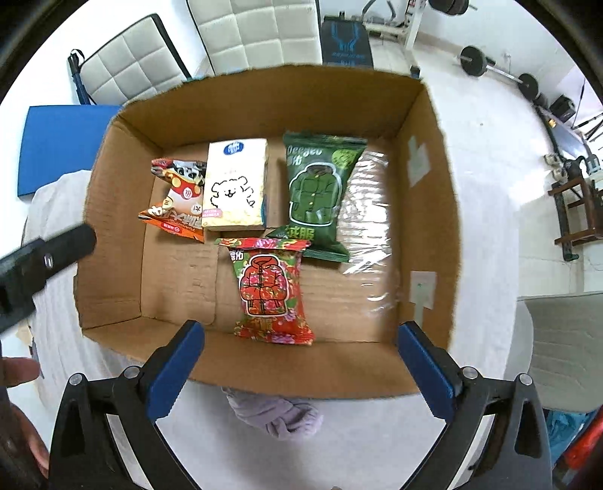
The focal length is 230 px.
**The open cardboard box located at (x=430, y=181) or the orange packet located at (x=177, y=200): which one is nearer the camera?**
open cardboard box

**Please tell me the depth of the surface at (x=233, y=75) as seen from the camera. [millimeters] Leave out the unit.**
161

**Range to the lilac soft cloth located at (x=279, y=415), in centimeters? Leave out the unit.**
21.3

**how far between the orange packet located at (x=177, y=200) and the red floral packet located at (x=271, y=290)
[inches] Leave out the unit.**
5.5

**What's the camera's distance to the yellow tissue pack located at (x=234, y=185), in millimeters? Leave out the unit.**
214

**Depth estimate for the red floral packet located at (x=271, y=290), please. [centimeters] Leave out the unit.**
20.7

